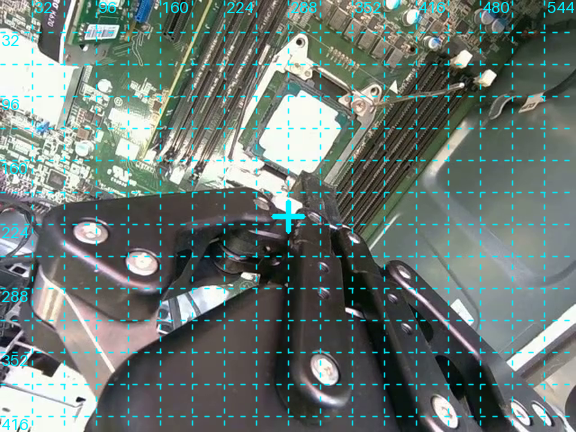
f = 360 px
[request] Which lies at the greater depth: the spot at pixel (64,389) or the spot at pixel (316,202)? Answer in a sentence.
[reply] The spot at pixel (64,389) is further away.
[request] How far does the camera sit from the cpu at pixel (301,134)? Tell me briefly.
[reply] Maybe 9.2 inches.
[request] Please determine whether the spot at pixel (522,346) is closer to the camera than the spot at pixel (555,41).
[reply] Yes.
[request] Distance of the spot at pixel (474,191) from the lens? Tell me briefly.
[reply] About 8.2 inches.
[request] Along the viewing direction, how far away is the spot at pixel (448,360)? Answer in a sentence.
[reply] It's about 3.9 inches away.
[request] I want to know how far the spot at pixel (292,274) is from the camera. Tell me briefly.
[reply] 3.5 inches from the camera.
